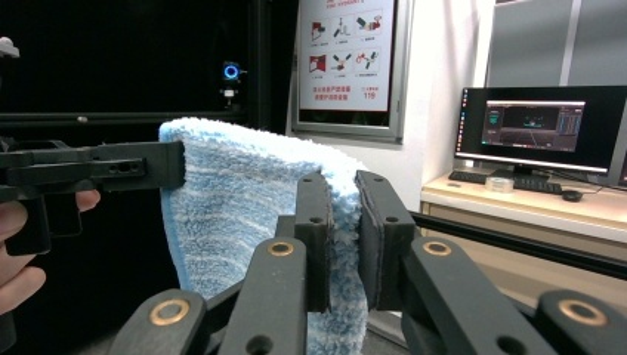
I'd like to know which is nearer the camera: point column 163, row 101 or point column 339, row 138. point column 163, row 101
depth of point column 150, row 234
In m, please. 1.49
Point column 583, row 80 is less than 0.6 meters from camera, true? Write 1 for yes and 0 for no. 0
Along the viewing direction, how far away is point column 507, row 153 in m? 1.51
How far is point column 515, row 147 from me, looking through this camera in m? 1.48
